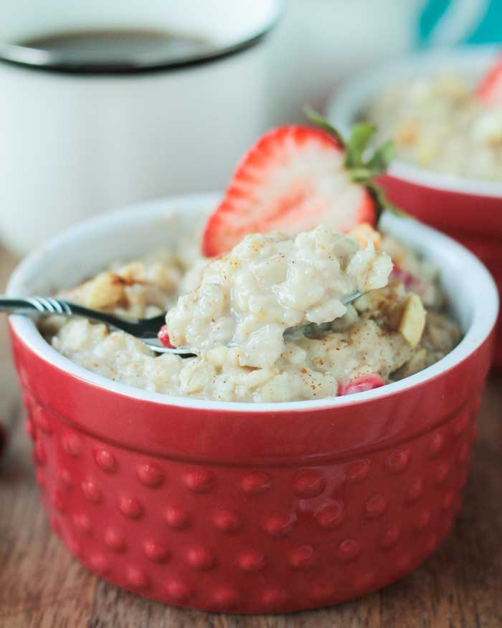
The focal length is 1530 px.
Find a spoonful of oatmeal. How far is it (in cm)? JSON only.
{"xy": [275, 291], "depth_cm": 30.2}
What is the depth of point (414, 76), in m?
0.455
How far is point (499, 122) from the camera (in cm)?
40.5
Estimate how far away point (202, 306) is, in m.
0.304
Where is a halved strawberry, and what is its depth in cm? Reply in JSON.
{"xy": [298, 185], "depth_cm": 34.3}
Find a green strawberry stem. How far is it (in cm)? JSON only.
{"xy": [361, 158], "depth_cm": 34.8}
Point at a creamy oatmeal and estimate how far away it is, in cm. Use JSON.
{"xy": [264, 315], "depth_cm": 29.9}
